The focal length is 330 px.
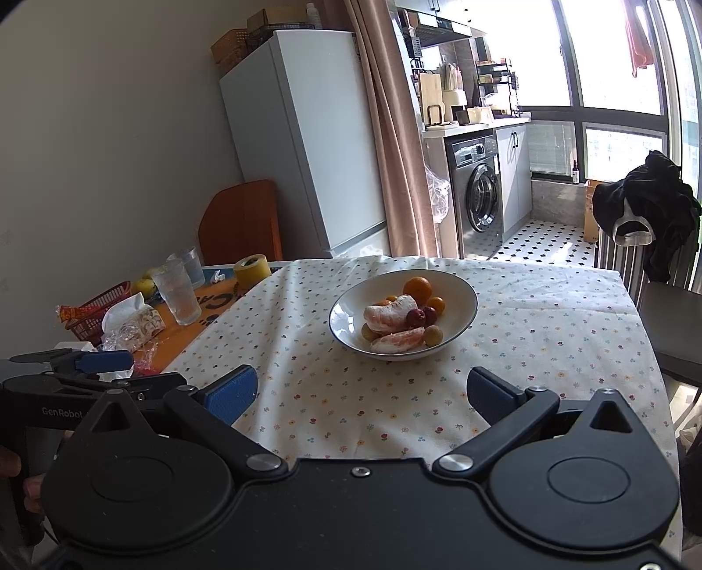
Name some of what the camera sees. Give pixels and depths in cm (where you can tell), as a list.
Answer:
- red basket (99,307)
- white bowl (347,315): 48.3 cm

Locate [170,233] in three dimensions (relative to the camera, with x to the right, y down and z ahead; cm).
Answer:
(-84.4, -24.8, 126.6)

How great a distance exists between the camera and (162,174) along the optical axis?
1.17m

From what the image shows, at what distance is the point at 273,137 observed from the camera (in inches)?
44.52

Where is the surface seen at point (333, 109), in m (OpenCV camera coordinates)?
(-0.102, -0.675, 1.092)

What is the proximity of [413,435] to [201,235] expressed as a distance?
1375 millimetres

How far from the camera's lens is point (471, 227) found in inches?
74.26

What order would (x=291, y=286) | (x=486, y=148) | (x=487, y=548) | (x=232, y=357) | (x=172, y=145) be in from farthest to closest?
1. (x=486, y=148)
2. (x=172, y=145)
3. (x=291, y=286)
4. (x=232, y=357)
5. (x=487, y=548)

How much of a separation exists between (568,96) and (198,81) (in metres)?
2.62

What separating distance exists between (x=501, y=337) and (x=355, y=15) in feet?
4.47

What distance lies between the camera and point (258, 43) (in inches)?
38.19

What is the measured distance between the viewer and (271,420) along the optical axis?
1.164 feet

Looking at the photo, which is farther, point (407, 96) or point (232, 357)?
point (407, 96)

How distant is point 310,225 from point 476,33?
2.14m

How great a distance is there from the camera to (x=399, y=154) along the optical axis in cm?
127.6

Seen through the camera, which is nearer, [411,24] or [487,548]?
[487,548]

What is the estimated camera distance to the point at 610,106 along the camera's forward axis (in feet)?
5.43

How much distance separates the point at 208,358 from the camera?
49.0 centimetres
